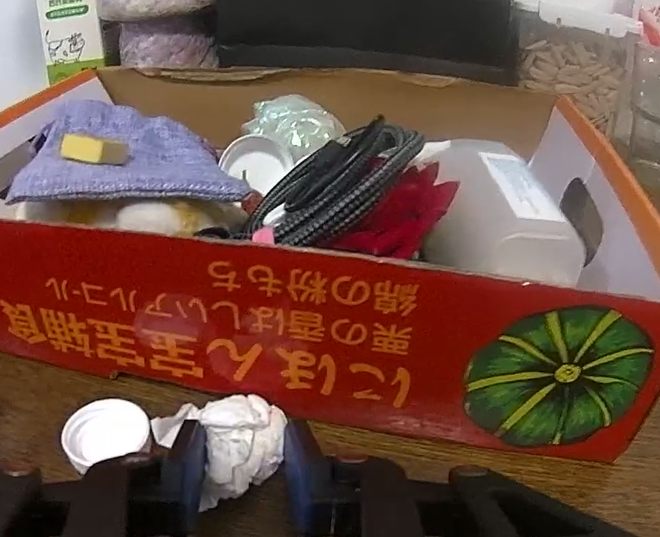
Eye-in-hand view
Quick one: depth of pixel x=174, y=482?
0.091 m
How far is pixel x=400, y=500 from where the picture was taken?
0.081 m
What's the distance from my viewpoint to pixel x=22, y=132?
0.288 m
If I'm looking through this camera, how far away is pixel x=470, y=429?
0.175 m
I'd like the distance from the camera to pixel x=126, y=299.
0.170 m
